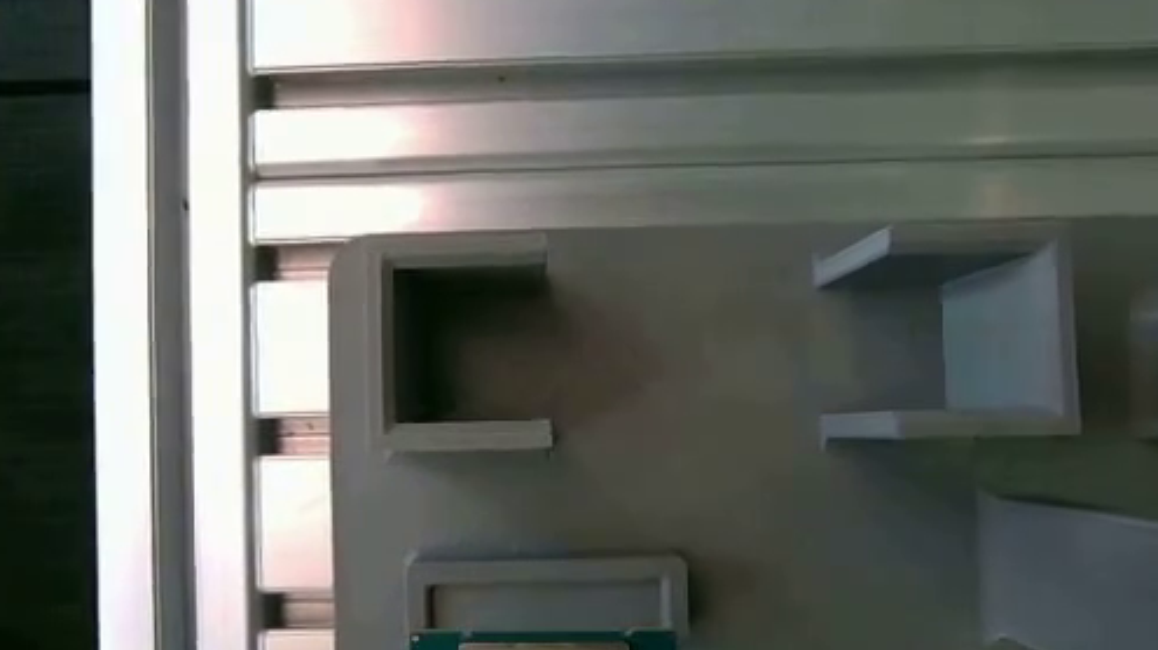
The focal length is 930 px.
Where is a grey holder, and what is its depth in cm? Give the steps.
Pixel: (990, 344)
Endpoints: (942, 226), (950, 436)
Size in the image = √((950 - 942)² + (436 - 226)²) = 210 px
Physical size ≈ 3.8 cm
Distance = focal length · physical size / size in the image = 930 · 3.8 / 210 = 16.8 cm
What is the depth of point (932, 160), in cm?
21.1
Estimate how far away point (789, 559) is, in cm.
20.2
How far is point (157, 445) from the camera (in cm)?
21.3
